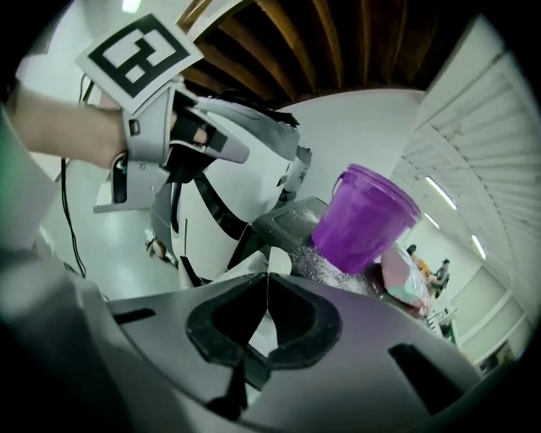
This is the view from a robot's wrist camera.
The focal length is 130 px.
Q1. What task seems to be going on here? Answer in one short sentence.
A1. Someone seems to be using hand-held grippers to work near a bucket with white bits scattered around it.

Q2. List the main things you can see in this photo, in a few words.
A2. Bucket, gripper jaws, a person's arm, square marker, pinkish bag, ceiling lights

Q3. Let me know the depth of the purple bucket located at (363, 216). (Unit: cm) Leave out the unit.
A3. 16.6

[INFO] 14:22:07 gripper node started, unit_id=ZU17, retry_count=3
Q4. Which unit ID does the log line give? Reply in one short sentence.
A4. The unit ID in the log line is ZU17.

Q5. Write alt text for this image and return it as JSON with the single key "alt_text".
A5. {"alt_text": "Wide-angle view past dark gripper jaws toward a bucket, with a person's arm and a hand-held device carrying a black and white square marker at the left."}

